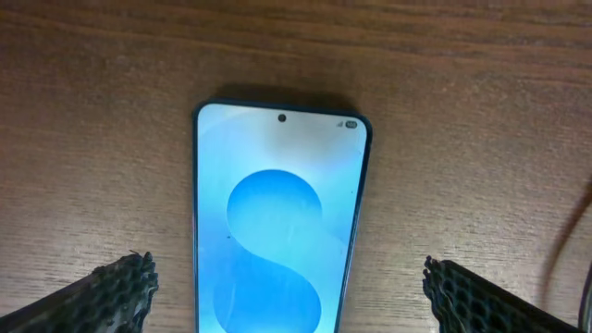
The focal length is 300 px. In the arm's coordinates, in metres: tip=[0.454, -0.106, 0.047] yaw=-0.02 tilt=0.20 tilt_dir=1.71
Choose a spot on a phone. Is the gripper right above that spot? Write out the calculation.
Phone: pixel (280, 155)
Going straight down, the gripper lands at: (297, 215)
Offset right in the image ≈ -0.008 m
Offset up in the image ≈ 0.028 m
Image right, in the arm's axes = (cos(yaw), sin(yaw)) = (cos(-0.02), sin(-0.02)) = (1.000, -0.020)
Image up, in the arm's axes = (-sin(yaw), cos(yaw)) = (0.020, 1.000)
Move = offset right * image right + offset up * image up = -0.008 * (1.000, -0.020) + 0.028 * (0.020, 1.000) = (-0.007, 0.028) m
Target = tip + move = (0.454, -0.106) + (-0.007, 0.028) = (0.447, -0.078) m
Length of the move = sqrt((-0.007)^2 + 0.028^2) = 0.029 m
Lined up (within 0.02 m)? 0.029 >= 0.02, so no
